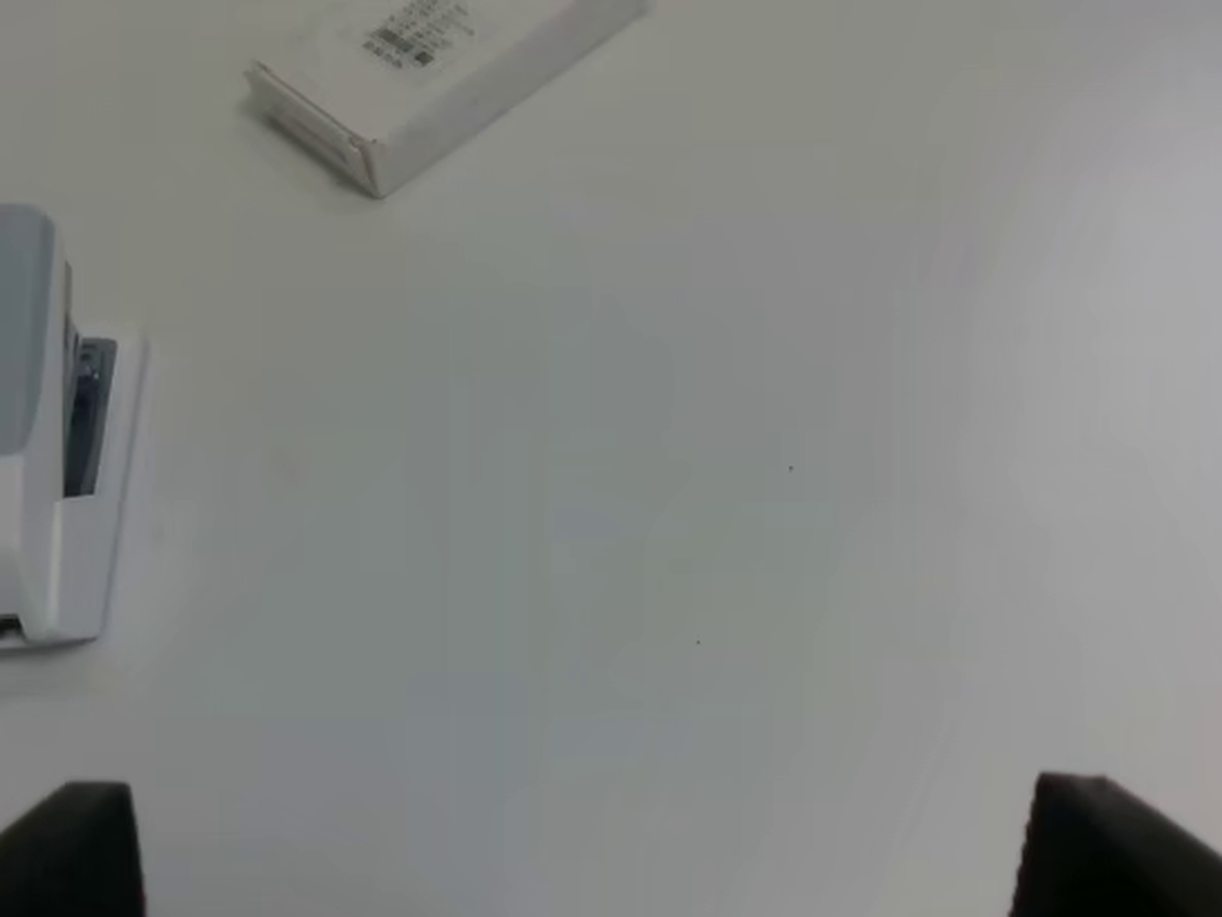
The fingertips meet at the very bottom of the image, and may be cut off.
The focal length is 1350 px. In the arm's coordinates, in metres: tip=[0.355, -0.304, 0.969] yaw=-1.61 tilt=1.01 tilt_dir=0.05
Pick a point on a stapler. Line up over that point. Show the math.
Stapler: pixel (12, 462)
Spot straight below the gripper: below the image
Gap right in the image ≈ -0.178 m
Gap up in the image ≈ 0.197 m
Image right, in the arm's axes = (cos(yaw), sin(yaw)) = (cos(-1.61), sin(-1.61)) = (-0.039, -0.999)
Image up, in the arm's axes = (-sin(yaw), cos(yaw)) = (0.999, -0.039)
Move = gap right * image right + gap up * image up = -0.178 * (-0.039, -0.999) + 0.197 * (0.999, -0.039) = (0.204, 0.170) m
Target = tip + move = (0.355, -0.304) + (0.204, 0.170) = (0.559, -0.134) m
Length of the move = sqrt(0.204^2 + 0.170^2) = 0.266 m
Lined up before the move (within 0.02 m)? 0.266 >= 0.02, so no
